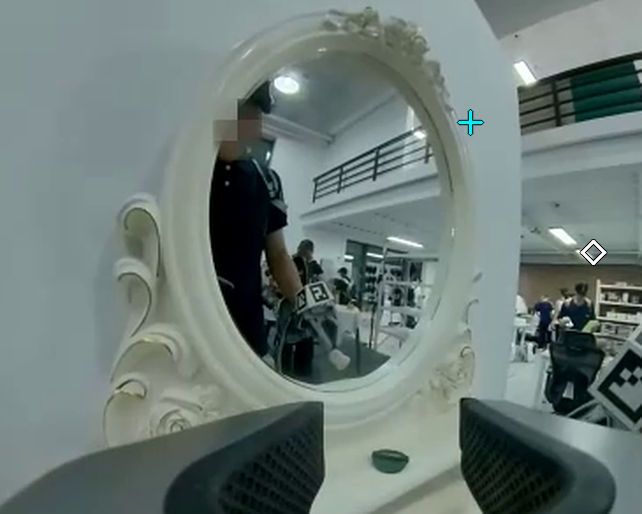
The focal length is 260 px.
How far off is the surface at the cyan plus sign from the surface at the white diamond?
5579 millimeters
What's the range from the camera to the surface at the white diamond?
3429 millimeters
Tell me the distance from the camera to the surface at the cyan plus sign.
557 millimeters
